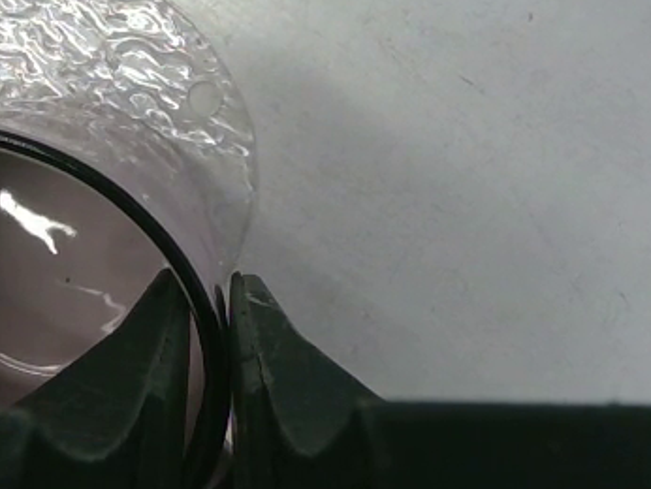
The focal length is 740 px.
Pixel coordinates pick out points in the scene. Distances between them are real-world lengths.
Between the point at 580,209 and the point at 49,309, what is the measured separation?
0.151 metres

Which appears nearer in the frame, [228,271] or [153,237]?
[153,237]

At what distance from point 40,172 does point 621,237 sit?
6.47 inches

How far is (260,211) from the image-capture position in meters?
0.208

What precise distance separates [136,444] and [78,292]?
13.5 centimetres

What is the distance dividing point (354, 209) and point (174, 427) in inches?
4.63

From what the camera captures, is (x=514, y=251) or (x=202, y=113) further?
(x=514, y=251)

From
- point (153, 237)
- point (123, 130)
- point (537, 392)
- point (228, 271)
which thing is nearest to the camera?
point (153, 237)

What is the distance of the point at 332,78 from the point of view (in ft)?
0.665

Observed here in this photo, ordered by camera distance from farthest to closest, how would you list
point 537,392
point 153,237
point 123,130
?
point 537,392 > point 123,130 > point 153,237

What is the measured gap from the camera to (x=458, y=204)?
21.6 centimetres

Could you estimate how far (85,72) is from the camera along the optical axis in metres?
0.192

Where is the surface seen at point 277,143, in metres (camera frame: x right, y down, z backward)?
(-0.014, -0.028, -0.205)

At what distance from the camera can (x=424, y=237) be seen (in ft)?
0.712

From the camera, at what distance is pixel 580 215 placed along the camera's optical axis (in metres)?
0.222

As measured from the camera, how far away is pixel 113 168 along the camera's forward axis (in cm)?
12.4

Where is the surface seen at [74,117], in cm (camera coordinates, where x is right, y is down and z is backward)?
(-6.2, -3.1, -17.5)

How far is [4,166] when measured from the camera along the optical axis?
0.595 feet

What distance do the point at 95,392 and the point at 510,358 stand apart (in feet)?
0.548

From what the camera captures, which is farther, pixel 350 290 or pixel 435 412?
pixel 350 290

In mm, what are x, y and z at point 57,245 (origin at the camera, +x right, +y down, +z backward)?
(-71, 0, -189)

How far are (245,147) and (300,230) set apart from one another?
0.028 m

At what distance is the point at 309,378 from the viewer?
0.302 ft
